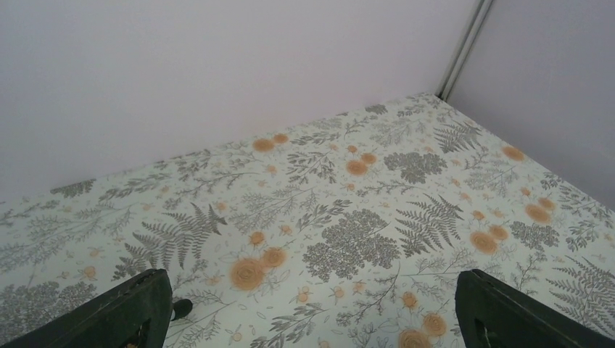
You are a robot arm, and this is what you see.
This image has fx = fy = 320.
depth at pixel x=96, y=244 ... 412 mm
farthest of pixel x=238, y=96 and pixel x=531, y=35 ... Pixel x=531, y=35
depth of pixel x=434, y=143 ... 666 mm
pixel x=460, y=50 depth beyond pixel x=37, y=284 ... 405 mm
